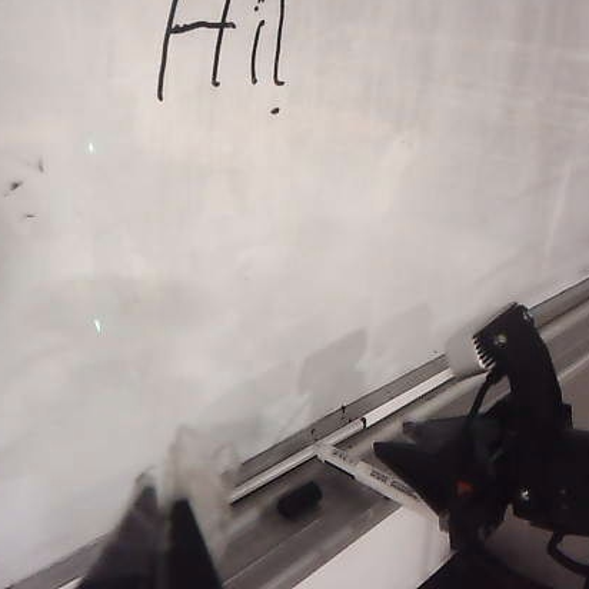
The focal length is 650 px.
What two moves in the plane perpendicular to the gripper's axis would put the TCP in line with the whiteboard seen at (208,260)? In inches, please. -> left 0.1 in, then down 4.3 in
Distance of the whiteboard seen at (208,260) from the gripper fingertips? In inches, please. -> 11.2 in
